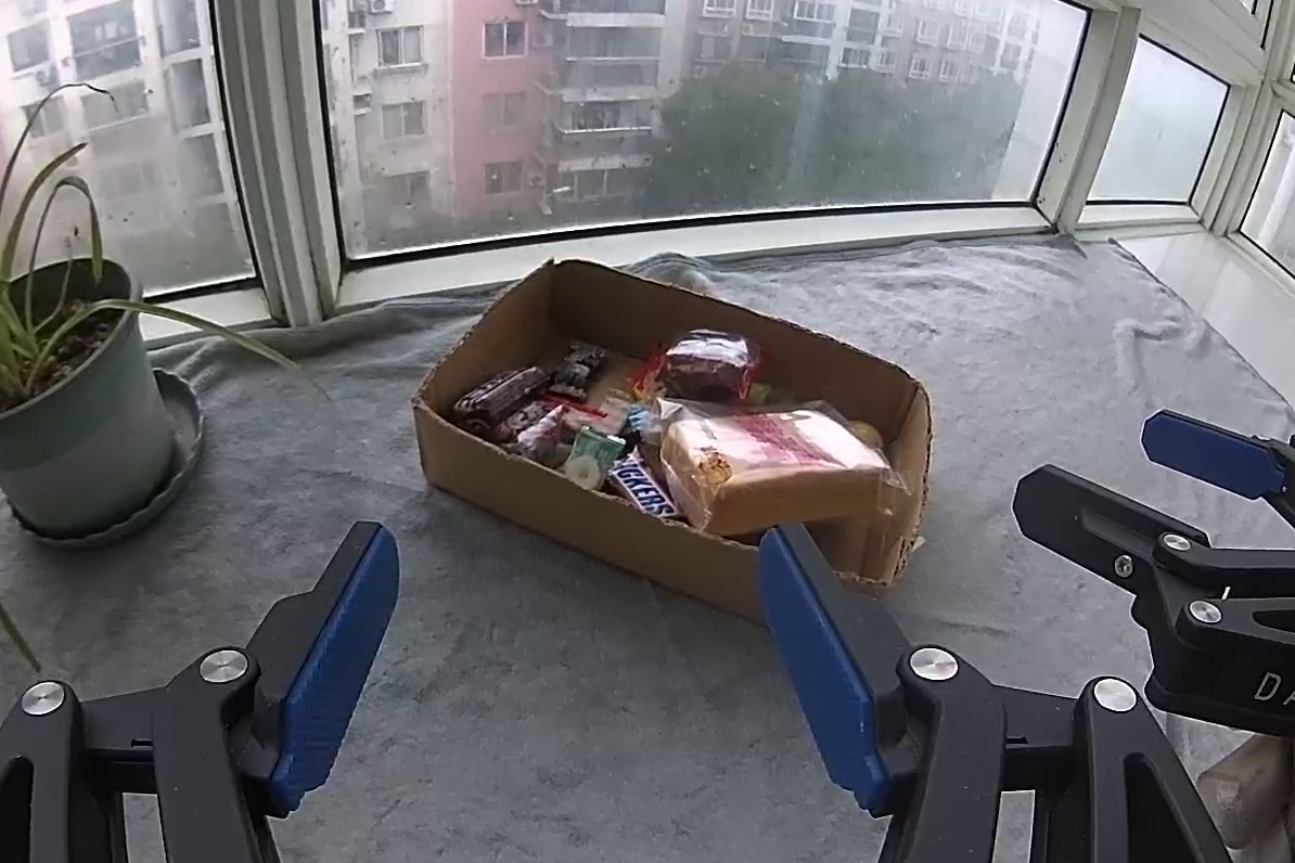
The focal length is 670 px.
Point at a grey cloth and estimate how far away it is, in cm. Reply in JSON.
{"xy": [549, 777], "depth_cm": 24.5}
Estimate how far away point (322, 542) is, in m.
0.332
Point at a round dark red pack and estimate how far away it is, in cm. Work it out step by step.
Location: (708, 362)
Endpoints: (660, 360), (754, 373)
Apparent span = sqrt((754 - 660)**2 + (373 - 360)**2) = 95 px
Real span ~ 5.8 cm
Depth = focal length * real span / apparent span = 670 * 5.8 / 95 = 40.9 cm
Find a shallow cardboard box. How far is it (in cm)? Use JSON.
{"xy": [549, 496], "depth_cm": 31.3}
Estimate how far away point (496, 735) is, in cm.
25.9
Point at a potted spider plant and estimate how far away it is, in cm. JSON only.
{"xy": [50, 398], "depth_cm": 24.2}
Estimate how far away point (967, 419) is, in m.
0.432
